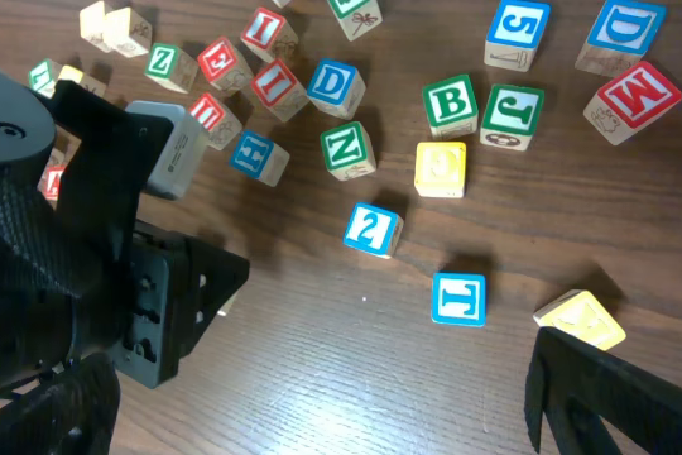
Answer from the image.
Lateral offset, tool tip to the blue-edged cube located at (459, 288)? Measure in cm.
Maybe 9 cm to the right.
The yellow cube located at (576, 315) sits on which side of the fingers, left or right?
Confirmed: right.
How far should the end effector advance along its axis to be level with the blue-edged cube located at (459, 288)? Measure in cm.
14 cm from the fingertips.
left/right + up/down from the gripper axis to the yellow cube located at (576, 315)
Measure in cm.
It's 15 cm to the right and 7 cm down in the gripper's frame.
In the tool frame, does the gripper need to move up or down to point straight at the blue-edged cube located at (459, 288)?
The gripper should go down.
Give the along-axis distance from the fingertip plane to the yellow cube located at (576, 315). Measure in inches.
The yellow cube located at (576, 315): 4 in.
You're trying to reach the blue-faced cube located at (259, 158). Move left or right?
Left, no doubt.
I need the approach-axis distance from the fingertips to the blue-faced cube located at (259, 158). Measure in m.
0.23 m from the fingertips.
